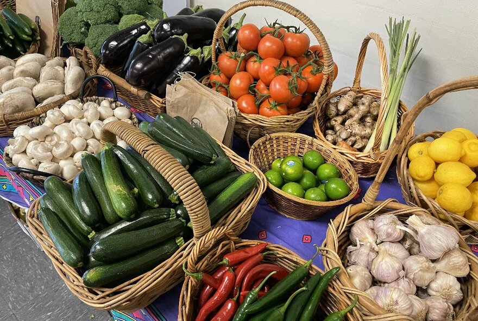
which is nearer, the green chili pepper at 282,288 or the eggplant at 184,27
That's the green chili pepper.
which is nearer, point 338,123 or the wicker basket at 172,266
That's the wicker basket at 172,266.
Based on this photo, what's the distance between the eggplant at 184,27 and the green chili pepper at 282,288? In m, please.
Just about 0.826 metres.
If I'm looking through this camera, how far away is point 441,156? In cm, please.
That's 89.6 centimetres.
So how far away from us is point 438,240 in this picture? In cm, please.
I'd estimate 78.5 centimetres.
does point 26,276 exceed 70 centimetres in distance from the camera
Yes.
